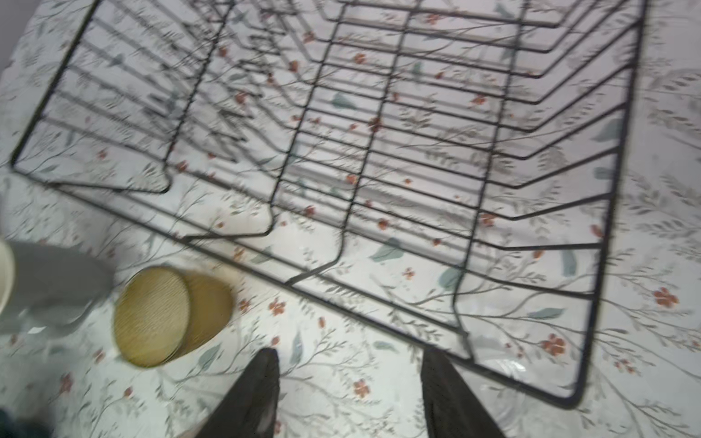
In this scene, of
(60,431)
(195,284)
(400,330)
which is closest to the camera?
(195,284)

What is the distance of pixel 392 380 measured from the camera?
27.9 centimetres

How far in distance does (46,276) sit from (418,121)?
1.247 feet

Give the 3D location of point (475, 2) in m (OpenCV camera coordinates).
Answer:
(0.139, -0.224, 0.321)

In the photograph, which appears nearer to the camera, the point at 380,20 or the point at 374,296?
the point at 374,296

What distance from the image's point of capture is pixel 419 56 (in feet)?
1.063

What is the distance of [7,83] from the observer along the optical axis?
46.8cm

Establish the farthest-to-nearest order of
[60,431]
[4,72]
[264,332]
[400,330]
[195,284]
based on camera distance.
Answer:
[4,72]
[60,431]
[264,332]
[400,330]
[195,284]

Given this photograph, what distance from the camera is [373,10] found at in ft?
1.140

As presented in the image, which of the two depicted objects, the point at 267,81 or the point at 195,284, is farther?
the point at 267,81

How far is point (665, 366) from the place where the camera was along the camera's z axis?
239 mm

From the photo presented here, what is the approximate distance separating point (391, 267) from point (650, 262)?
0.209 meters

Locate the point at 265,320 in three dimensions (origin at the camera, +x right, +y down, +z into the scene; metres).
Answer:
(-0.085, 0.093, 0.313)

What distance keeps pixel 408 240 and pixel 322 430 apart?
176 millimetres

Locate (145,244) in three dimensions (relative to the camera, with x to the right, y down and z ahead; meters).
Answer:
(-0.240, 0.027, 0.361)

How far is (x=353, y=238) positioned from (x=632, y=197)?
0.807ft

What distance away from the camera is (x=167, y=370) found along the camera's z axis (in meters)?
0.328

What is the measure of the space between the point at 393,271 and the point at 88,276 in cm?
31.5

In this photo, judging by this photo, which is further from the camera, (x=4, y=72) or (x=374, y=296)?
(x=4, y=72)

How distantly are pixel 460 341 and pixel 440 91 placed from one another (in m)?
0.228

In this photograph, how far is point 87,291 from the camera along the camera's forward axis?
32.1 cm

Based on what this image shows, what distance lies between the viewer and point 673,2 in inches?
10.92

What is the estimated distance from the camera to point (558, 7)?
0.301 metres
